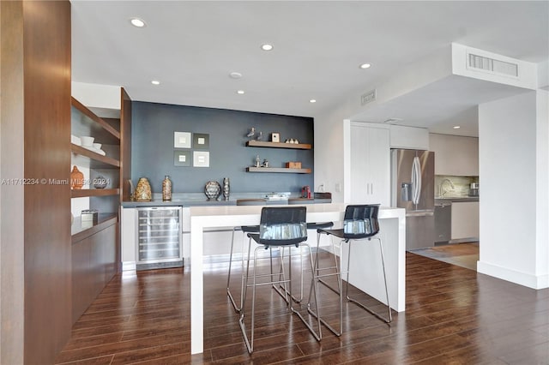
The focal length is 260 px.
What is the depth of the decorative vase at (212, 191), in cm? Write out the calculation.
Edge pixels: (212, 180), (212, 200)
True size ~ 35.2 cm
Size in the image = 200 - 180 = 20 px
Depth = focal length * true size / size in the image = 260 * 35.2 / 20 = 457.6 cm
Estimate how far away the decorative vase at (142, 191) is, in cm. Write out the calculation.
Edge pixels: (142, 177), (142, 201)
True size ~ 37.6 cm
Size in the image = 201 - 177 = 24 px
Depth = focal length * true size / size in the image = 260 * 37.6 / 24 = 407.3 cm
